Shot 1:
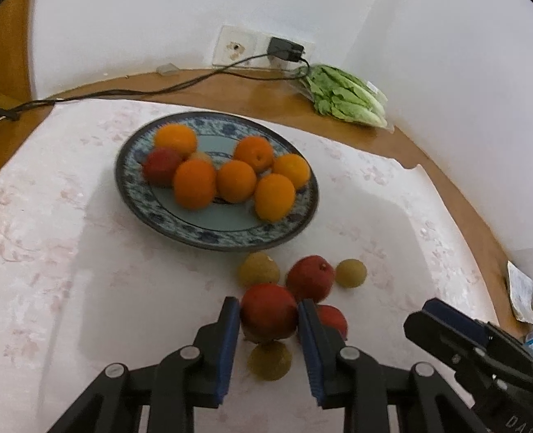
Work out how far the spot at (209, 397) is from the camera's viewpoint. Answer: 6.0 centimeters.
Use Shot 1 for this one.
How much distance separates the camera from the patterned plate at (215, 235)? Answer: 17.2 centimeters.
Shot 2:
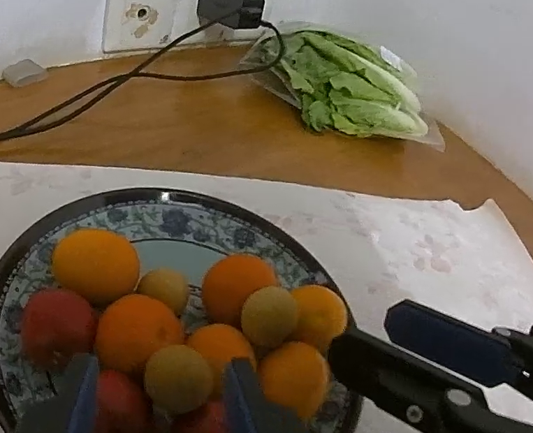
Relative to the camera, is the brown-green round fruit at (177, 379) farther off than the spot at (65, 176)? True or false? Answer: False.
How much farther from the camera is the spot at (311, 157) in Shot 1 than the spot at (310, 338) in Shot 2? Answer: 11.8 centimeters.
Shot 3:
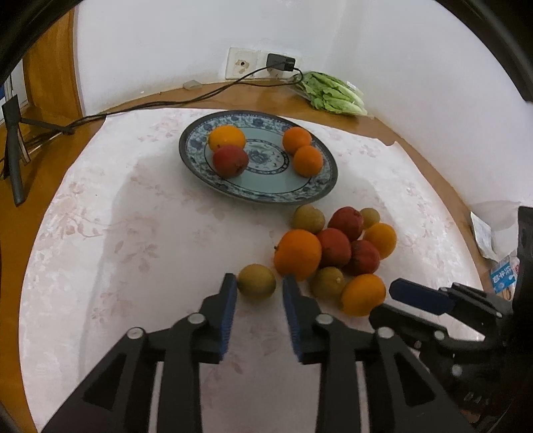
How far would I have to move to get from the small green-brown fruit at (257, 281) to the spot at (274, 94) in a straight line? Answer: 43.5 centimeters.
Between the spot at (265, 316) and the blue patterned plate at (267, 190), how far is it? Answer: 11.3 centimeters.
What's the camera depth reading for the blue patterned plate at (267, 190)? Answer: 18.9 centimeters.
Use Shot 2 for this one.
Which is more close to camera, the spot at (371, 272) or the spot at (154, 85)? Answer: The spot at (371, 272).
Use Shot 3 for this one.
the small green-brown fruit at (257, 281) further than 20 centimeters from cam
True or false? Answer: False.
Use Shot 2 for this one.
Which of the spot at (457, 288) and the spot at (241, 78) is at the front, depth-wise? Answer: The spot at (457, 288).
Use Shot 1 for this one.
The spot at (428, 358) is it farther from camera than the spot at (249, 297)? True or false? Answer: True.
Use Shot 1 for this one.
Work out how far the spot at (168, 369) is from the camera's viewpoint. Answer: 6.4 centimeters.
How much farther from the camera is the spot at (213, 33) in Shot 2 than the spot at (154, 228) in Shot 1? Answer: 35.8 centimeters.
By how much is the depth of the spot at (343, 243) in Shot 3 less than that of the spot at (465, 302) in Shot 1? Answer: 8.2 centimeters.
